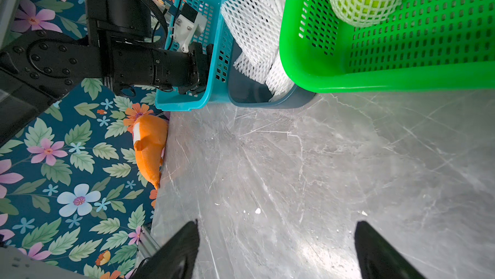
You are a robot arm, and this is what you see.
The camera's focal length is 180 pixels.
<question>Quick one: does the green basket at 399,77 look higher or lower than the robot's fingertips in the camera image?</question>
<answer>In the camera image, the green basket at 399,77 appears higher than the robot's fingertips.</answer>
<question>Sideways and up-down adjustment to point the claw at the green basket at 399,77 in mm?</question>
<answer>92 mm to the right and 57 mm up.</answer>
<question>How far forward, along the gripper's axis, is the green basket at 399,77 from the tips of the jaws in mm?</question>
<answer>73 mm more.</answer>
